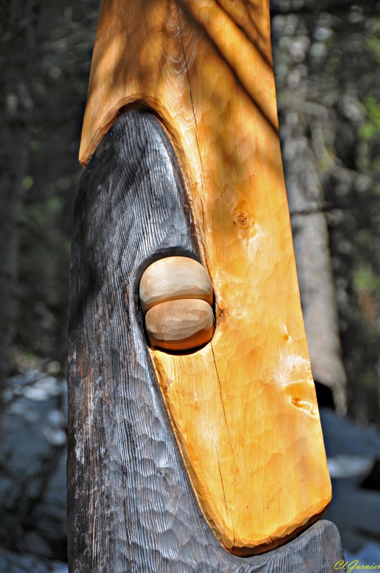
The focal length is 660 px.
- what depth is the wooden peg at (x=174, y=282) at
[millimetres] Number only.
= 832
